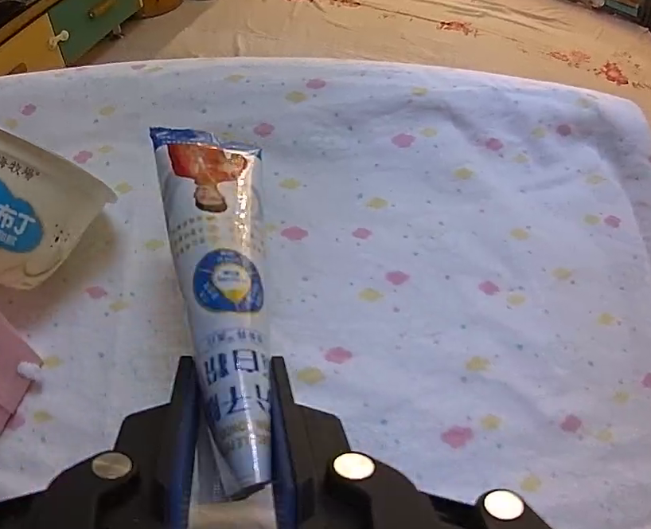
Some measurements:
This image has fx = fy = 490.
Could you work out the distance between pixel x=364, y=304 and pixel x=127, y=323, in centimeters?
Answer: The actual distance between pixel x=364, y=304 and pixel x=127, y=323 is close to 9.5 cm.
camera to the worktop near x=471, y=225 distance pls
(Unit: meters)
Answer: The estimated depth of the worktop near x=471, y=225 from the camera is 0.217 m.
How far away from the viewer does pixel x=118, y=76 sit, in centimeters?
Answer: The z-distance from the camera to pixel x=118, y=76 is 24.7 cm.
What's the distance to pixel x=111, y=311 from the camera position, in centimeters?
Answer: In this image, the depth of pixel x=111, y=311 is roughly 18.6 cm.
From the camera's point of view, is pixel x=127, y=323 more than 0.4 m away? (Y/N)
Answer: N
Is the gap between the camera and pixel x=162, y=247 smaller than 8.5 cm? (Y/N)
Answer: N
